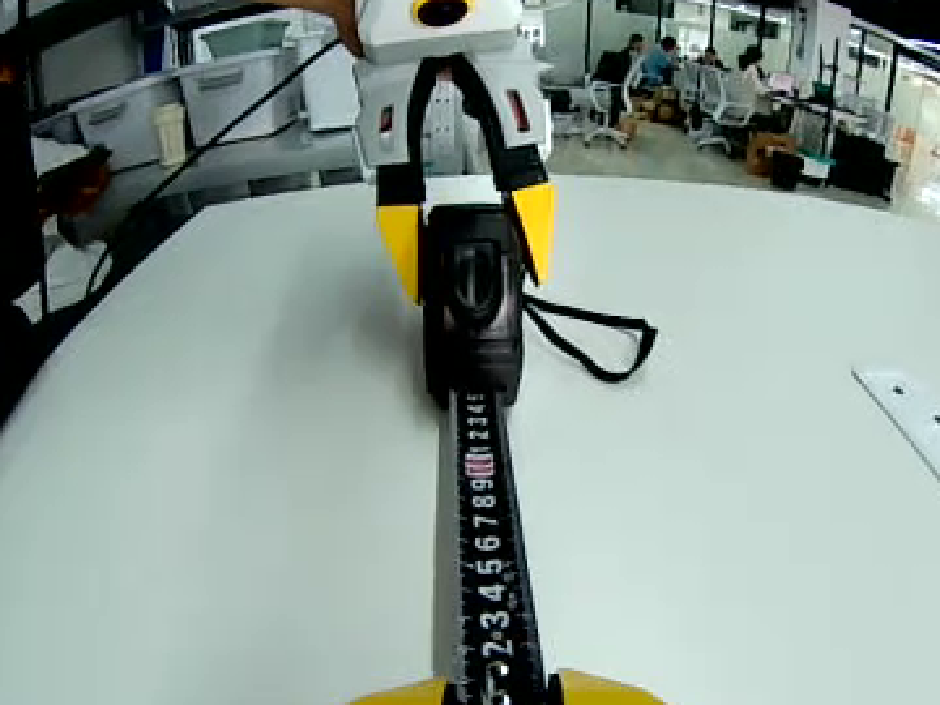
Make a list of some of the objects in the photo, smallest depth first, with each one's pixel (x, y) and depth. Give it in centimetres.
white plastic storage bin: [121, 118], 104.6 cm
white plastic storage bin: [215, 95], 108.2 cm
white plastic storage bin: [332, 103], 111.5 cm
white office chair: [727, 100], 406.9 cm
white office chair: [708, 87], 423.1 cm
white office chair: [601, 100], 423.8 cm

